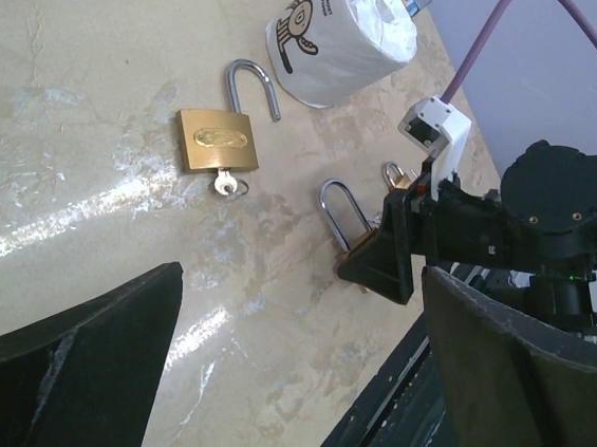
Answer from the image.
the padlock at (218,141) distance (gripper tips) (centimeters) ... 22.1
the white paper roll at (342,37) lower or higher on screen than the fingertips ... higher
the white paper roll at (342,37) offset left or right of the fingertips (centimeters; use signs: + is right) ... 2.8
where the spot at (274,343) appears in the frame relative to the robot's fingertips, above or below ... below
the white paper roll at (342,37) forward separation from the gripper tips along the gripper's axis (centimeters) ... 26.8
